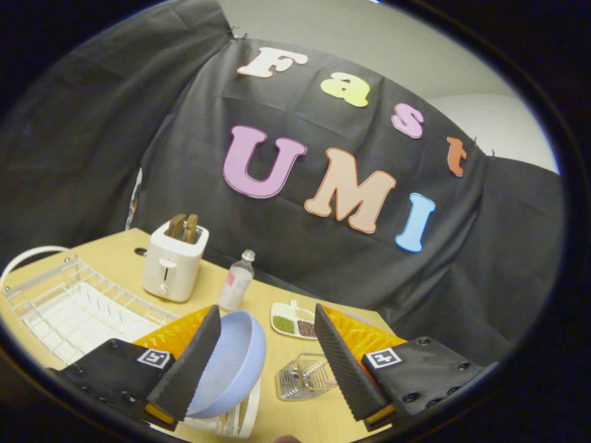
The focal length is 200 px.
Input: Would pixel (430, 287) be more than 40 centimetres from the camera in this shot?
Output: yep
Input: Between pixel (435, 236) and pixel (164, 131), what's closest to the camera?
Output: pixel (164, 131)
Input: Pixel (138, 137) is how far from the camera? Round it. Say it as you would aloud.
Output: sixty centimetres
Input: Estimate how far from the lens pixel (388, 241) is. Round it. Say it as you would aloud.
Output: eighty-six centimetres
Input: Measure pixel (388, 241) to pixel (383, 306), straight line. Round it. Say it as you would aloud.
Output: thirty-eight centimetres
